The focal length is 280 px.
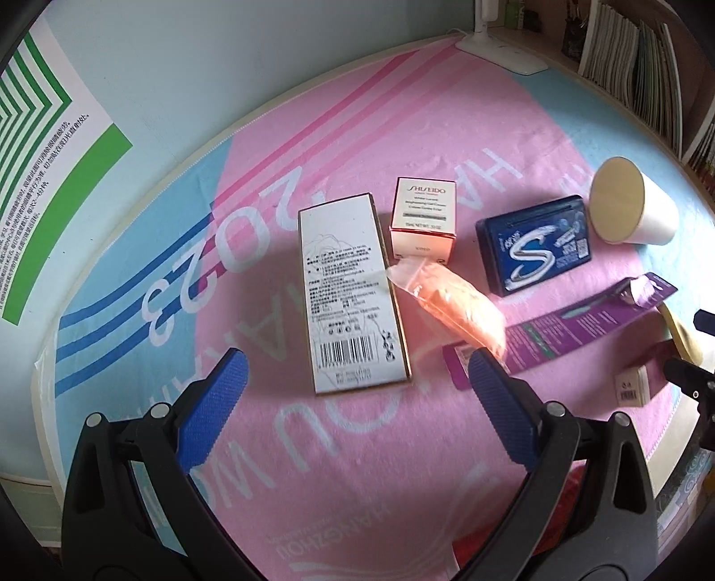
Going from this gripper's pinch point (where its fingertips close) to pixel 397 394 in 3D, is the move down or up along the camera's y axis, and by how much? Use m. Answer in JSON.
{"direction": "down", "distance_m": 0.037}

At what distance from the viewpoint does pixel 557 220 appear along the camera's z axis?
146 millimetres

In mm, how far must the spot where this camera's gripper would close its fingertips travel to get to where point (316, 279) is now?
44

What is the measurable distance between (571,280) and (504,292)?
7.1 cm

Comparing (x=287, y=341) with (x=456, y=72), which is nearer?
(x=287, y=341)

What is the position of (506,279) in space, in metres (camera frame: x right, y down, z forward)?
(0.092, 0.000, 0.154)

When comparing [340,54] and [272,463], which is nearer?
[272,463]

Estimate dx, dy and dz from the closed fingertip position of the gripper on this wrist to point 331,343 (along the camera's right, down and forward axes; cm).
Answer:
(-1.3, -0.4, 0.0)

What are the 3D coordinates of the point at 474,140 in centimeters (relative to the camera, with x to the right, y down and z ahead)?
(11.4, -13.8, 23.1)

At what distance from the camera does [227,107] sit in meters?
0.309

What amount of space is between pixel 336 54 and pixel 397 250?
1.244 ft

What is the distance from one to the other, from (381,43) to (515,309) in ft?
1.552

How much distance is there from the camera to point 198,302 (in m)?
0.213

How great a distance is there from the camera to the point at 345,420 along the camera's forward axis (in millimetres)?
159

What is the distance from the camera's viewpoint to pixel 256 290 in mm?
207

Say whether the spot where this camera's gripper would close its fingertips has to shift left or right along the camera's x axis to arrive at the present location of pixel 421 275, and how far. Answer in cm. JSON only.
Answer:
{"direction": "right", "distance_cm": 3.3}

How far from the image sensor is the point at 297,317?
0.192 metres

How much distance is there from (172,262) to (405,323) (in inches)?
9.28

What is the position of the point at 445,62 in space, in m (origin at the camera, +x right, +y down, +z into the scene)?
(0.131, -0.329, 0.308)

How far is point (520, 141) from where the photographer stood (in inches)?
8.75

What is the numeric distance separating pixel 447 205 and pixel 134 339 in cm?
31.2

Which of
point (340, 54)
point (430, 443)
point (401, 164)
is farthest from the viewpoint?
point (340, 54)

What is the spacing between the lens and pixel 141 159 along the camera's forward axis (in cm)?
27.6

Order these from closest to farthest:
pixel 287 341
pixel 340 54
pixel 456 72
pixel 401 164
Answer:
pixel 287 341
pixel 401 164
pixel 456 72
pixel 340 54

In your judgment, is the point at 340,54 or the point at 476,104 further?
the point at 340,54

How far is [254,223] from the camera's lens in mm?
234

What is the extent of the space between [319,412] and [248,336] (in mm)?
78
